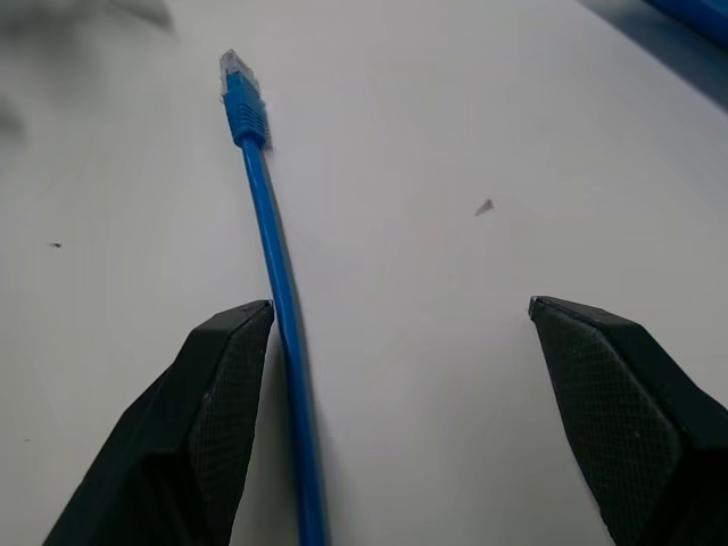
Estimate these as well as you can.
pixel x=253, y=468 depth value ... 3.7 inches
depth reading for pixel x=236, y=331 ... 3.0 inches
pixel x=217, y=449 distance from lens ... 2.6 inches
